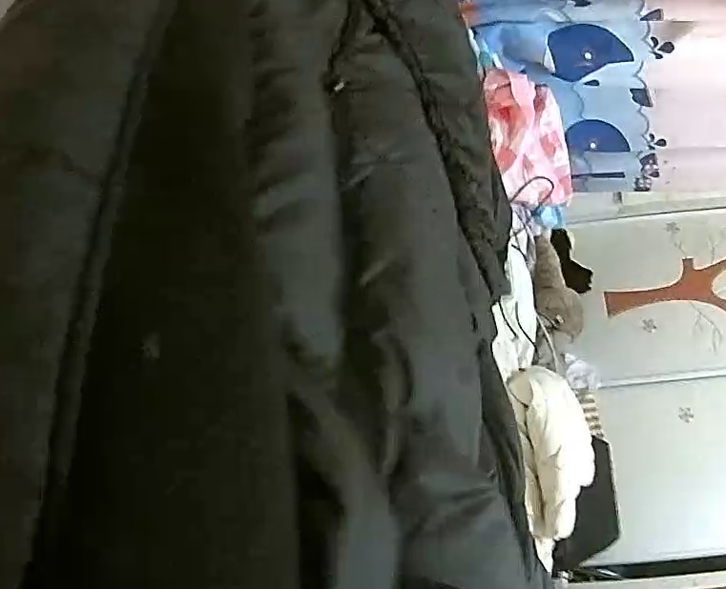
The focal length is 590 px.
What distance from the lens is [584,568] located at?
155.0 cm

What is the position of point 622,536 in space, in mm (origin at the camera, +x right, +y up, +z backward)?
(825, -680, -1557)

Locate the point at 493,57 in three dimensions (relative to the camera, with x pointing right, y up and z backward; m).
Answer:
(0.308, 0.529, -1.218)

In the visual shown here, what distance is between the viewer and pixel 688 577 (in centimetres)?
141.2

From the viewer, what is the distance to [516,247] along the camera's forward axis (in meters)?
1.31

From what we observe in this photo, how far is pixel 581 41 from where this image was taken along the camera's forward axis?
119.9 centimetres

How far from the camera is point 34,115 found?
0.07m

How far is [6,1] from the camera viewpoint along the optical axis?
111 mm

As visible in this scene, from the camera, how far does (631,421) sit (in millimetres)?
1701

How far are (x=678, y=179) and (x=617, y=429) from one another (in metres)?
0.81

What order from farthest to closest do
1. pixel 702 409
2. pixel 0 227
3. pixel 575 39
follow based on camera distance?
1. pixel 702 409
2. pixel 575 39
3. pixel 0 227

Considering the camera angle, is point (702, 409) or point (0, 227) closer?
point (0, 227)

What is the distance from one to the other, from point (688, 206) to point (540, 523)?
4.751ft

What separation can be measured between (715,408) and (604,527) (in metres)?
0.55

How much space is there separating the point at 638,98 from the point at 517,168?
60.5 centimetres

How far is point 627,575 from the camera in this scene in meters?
1.50

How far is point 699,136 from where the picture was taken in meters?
1.50

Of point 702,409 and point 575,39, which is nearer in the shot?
point 575,39

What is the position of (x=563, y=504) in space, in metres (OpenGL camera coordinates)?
(0.361, -0.343, -0.932)

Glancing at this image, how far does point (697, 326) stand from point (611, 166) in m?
0.59

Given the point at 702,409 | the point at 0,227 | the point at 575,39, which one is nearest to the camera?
the point at 0,227

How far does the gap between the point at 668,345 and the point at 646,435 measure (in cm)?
30.3
